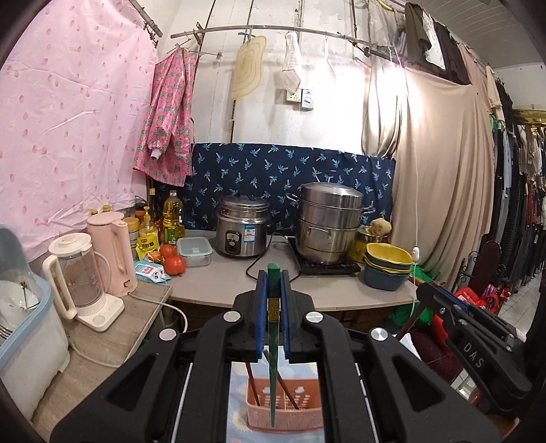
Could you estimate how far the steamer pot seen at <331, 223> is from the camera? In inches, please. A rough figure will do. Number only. 32
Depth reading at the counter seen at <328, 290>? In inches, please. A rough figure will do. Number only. 30
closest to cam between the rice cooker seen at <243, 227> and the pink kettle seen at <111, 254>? pink kettle
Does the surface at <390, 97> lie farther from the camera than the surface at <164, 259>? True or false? True.
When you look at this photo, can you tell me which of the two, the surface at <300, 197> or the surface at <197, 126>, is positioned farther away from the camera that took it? surface at <197, 126>
